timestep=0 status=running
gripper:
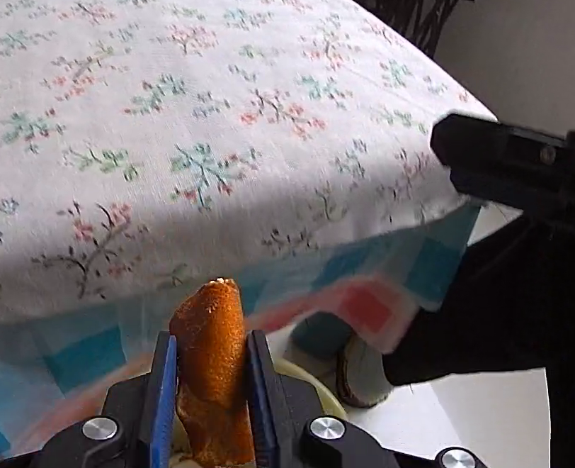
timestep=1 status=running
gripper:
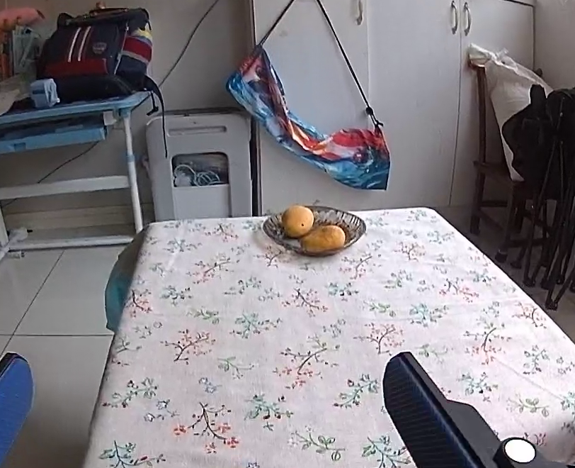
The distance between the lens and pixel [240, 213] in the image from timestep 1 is 157.9 centimeters.
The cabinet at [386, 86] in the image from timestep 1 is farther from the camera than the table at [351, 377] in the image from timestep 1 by 109.2 centimeters.
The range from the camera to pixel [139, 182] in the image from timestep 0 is 20.6 centimeters.
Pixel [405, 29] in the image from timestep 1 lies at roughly 140.5 centimeters from the camera.
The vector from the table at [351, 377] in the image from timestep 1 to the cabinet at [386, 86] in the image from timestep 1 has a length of 130.7 centimeters.
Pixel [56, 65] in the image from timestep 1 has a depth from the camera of 106.8 centimeters.
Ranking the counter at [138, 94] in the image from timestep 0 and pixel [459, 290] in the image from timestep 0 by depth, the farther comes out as pixel [459, 290] in the image from timestep 0.
